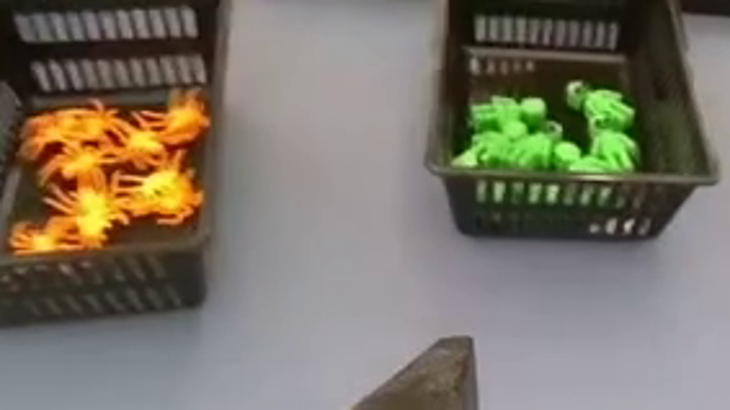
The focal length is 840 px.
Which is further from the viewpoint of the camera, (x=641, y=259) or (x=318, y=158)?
(x=318, y=158)

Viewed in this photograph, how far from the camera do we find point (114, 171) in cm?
38.7

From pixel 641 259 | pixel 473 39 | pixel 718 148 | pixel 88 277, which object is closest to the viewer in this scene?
pixel 88 277

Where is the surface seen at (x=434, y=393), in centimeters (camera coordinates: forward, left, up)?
(8.5, -0.7, -1.9)

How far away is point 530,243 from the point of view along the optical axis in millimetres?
352

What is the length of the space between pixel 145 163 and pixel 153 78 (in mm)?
48

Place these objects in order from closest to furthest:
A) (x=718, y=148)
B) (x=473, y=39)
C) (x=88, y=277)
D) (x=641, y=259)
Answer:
(x=88, y=277)
(x=641, y=259)
(x=718, y=148)
(x=473, y=39)

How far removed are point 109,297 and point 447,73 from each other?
161 millimetres

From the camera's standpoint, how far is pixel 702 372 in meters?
0.303

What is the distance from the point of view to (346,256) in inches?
13.93

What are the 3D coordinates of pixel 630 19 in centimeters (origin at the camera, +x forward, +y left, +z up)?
(41.5, -13.6, 9.6)

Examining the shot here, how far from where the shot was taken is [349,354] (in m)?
0.322

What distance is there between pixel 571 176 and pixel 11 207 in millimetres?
231

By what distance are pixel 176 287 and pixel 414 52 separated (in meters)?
0.190

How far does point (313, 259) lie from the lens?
35.4cm

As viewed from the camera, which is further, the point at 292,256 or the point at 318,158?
the point at 318,158

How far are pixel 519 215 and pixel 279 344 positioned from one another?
4.19 inches

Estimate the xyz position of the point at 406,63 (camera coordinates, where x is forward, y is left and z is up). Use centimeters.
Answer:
(43.9, -2.3, 7.3)

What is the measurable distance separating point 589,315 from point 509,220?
2.00 inches

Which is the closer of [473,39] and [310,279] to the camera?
[310,279]

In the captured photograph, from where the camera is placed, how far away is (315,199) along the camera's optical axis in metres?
0.377

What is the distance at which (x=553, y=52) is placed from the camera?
16.96 inches

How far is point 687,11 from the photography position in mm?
460
